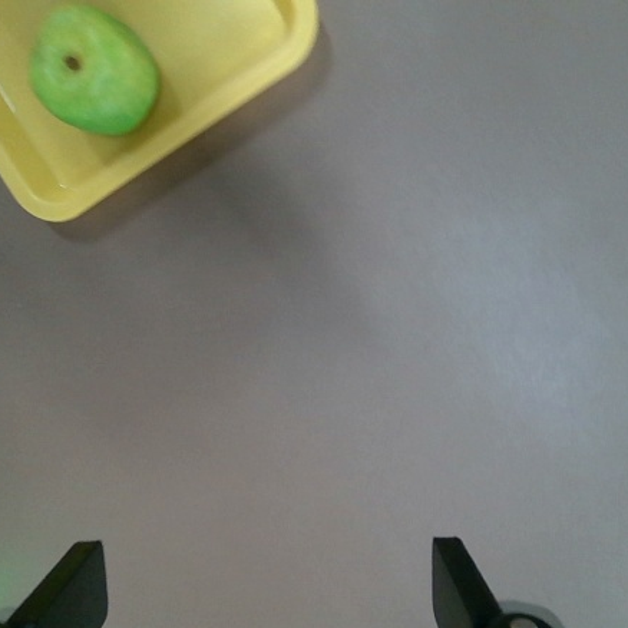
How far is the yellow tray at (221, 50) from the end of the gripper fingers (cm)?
about 36.5 cm
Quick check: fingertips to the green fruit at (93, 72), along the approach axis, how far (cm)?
about 21.1 cm
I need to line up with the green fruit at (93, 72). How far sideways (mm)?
left: 121 mm
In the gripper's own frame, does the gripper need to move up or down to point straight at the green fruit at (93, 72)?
up
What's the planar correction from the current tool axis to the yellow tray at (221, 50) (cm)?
left: 4.8 cm, up: 24.5 cm
